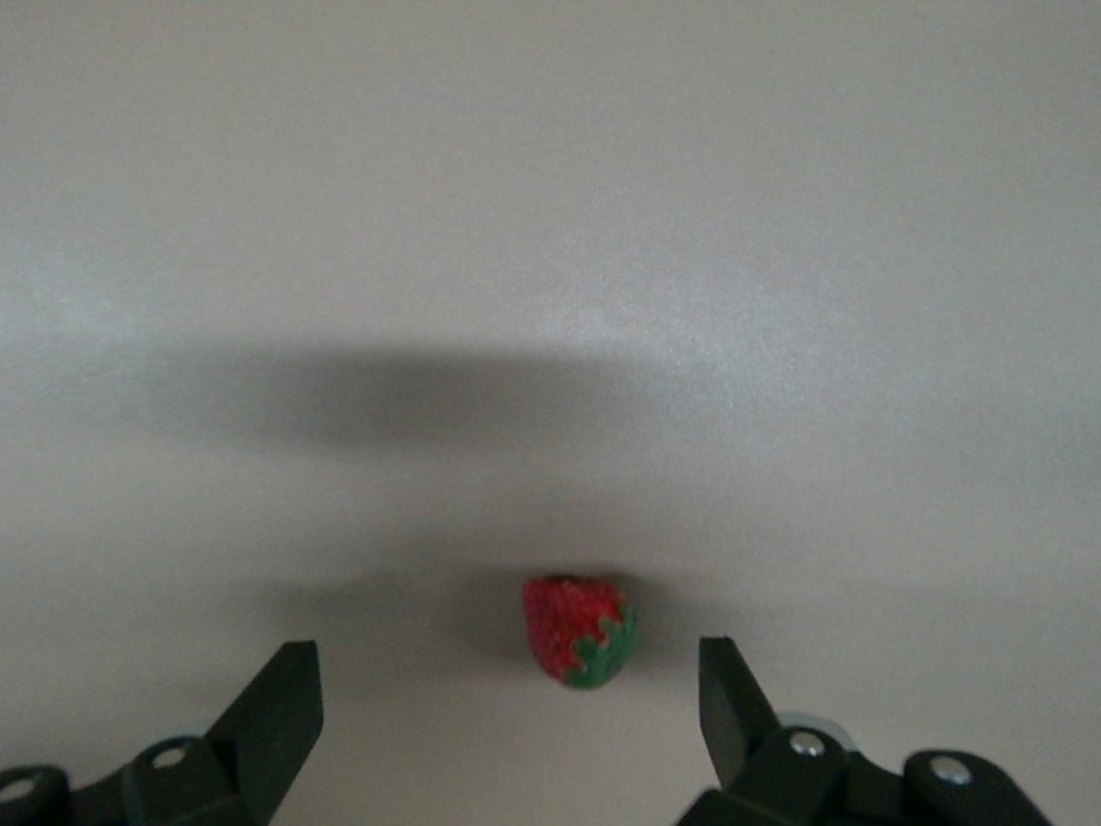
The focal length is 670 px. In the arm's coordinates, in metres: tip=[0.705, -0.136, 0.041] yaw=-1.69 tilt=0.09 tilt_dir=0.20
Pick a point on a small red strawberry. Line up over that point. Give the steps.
Small red strawberry: pixel (582, 632)
Spot straight below the gripper: (521, 610)
Error right in the picture ≈ 0.018 m
Error up in the picture ≈ -0.003 m
Picture right, in the arm's axes = (cos(yaw), sin(yaw)) = (cos(-1.69), sin(-1.69)) = (-0.119, -0.993)
Picture up, in the arm's axes = (-sin(yaw), cos(yaw)) = (0.993, -0.119)
Move = error right · picture right + error up · picture up = 0.018 · (-0.119, -0.993) + (-0.003) · (0.993, -0.119) = (-0.005, -0.018) m
New position = tip + move = (0.705, -0.136) + (-0.005, -0.018) = (0.700, -0.154) m
Distance to move = √((-0.005)² + (-0.018)²) = 0.019 m
Lined up before moving (within 0.02 m)? 0.019 < 0.02, so yes
